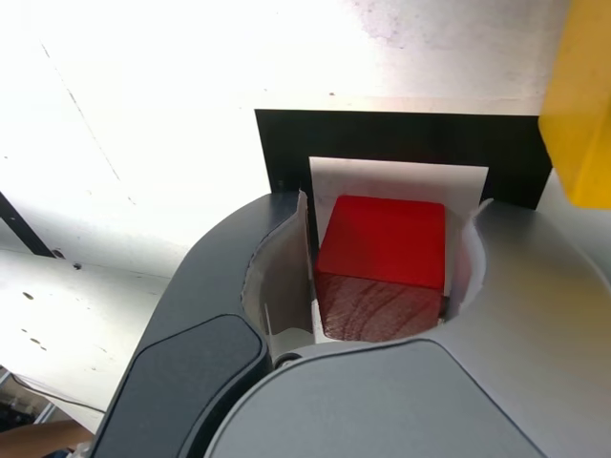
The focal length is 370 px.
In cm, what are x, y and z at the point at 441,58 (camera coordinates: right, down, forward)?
(3.8, -4.7, 10.3)

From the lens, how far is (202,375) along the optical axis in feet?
0.218

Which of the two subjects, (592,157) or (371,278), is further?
(371,278)

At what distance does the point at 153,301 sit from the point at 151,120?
0.485 feet

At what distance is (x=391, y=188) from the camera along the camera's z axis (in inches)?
5.37

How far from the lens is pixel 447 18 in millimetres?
96

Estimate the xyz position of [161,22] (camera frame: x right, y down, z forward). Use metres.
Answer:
(-0.045, -0.066, 0.117)

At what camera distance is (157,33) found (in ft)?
0.396

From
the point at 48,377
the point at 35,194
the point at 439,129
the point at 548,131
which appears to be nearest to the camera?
the point at 548,131

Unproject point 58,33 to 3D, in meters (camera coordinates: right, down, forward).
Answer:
(-0.086, -0.069, 0.131)

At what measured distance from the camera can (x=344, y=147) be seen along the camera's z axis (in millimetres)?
130

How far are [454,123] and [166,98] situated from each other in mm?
101

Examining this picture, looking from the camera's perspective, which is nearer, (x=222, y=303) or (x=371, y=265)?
(x=222, y=303)

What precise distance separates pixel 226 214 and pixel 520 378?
13.8 cm

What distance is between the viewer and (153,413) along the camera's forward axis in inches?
2.43

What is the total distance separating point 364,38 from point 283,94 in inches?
1.25

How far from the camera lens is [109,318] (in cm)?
29.5

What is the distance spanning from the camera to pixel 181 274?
0.090m

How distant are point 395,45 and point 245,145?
64 mm

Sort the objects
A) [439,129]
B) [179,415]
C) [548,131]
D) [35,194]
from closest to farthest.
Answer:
[179,415] < [548,131] < [439,129] < [35,194]

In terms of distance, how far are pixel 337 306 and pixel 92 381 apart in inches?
17.27

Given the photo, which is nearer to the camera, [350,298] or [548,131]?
[548,131]

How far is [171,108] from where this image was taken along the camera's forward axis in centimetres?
13.9
